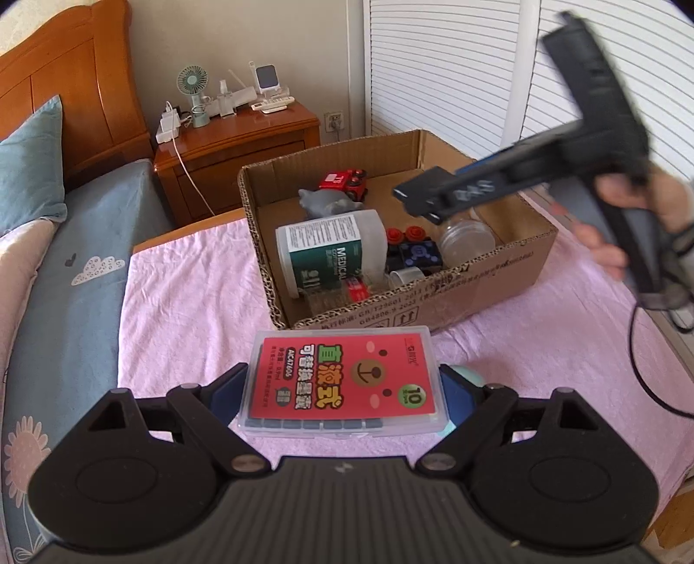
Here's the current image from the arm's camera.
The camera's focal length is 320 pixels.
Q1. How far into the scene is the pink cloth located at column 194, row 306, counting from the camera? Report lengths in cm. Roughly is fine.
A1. Roughly 31 centimetres.

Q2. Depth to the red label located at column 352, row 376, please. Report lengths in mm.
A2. Roughly 133 millimetres.

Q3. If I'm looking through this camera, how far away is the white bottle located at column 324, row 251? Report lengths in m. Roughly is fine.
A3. Roughly 0.24 metres.

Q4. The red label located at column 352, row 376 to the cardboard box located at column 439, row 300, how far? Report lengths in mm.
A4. Roughly 124 millimetres.

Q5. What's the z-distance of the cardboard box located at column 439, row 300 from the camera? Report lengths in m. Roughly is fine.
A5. Roughly 0.23 metres.

